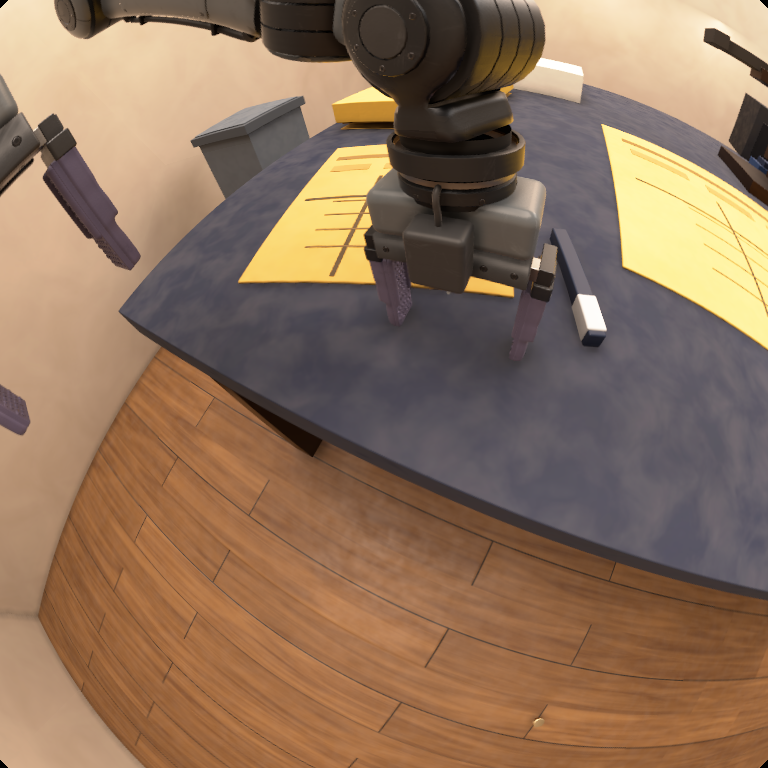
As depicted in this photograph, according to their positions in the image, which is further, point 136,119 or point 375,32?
point 136,119

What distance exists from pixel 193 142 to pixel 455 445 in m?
1.32

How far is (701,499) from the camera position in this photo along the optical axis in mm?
162

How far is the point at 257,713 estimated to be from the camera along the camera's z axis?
1.917 ft

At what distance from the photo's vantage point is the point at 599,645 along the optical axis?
0.57 m

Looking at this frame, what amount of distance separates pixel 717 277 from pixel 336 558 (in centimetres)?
104.8

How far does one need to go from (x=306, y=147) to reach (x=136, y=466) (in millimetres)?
1323

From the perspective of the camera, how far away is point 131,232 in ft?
3.19

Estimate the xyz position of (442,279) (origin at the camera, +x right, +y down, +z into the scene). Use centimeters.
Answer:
(3.0, -5.4, 16.0)

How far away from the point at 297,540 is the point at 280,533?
6.0 centimetres

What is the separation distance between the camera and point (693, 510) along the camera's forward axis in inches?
6.30

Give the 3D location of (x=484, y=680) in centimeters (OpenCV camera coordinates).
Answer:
(27.8, 82.0, 59.7)

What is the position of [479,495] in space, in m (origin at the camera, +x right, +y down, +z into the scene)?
(0.064, 0.075, 0.203)

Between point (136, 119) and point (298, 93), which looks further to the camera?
point (298, 93)

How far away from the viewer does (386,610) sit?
743mm

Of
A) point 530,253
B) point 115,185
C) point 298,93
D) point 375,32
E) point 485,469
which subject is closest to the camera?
point 375,32

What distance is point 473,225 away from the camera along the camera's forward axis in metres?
0.14

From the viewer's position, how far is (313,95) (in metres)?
1.43

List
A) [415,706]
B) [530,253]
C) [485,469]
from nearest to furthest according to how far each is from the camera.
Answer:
[530,253] < [485,469] < [415,706]

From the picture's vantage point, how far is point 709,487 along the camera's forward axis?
163mm

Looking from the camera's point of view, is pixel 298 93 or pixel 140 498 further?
pixel 298 93

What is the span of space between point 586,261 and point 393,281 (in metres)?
0.23

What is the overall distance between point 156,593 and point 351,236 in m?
1.31
